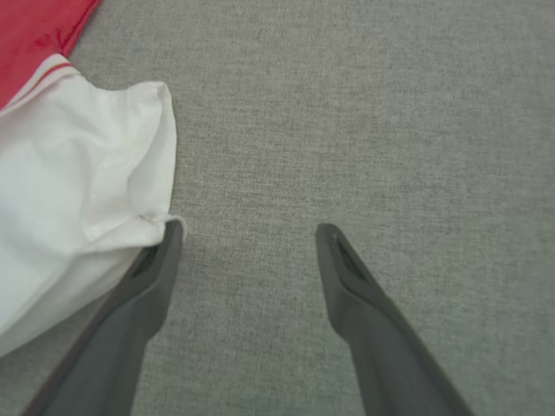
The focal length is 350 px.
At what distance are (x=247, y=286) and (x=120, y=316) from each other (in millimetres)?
60

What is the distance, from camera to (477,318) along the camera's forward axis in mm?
128

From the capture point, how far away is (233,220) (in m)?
0.135

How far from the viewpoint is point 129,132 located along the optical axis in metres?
0.137

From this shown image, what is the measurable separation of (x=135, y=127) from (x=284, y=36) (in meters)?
0.082

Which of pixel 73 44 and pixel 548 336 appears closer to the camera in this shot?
pixel 548 336

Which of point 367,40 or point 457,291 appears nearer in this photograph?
point 457,291

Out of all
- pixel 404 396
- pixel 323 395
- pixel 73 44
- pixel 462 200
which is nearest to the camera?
pixel 404 396

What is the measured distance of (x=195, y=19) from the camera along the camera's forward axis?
0.167 metres

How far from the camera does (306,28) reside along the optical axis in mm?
166

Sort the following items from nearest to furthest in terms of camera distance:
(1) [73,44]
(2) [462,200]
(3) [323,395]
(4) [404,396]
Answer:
(4) [404,396]
(3) [323,395]
(2) [462,200]
(1) [73,44]

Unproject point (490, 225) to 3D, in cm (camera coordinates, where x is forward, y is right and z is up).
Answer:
(13.6, 7.7, -0.6)

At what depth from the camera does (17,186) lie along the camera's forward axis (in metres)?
0.125

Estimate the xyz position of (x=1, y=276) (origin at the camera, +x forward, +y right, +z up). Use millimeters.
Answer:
(119, -103, -26)

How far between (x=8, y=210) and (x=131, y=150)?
0.171ft

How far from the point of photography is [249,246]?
0.132 m

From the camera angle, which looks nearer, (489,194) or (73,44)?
(489,194)

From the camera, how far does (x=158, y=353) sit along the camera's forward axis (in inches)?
4.74

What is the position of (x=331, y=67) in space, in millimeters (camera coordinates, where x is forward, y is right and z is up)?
(158, 24, 62)

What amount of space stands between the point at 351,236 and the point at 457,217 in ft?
0.130

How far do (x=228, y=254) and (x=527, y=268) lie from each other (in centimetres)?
10.6

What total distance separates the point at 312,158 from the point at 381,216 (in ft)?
0.113

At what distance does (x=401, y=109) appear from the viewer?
0.497 feet
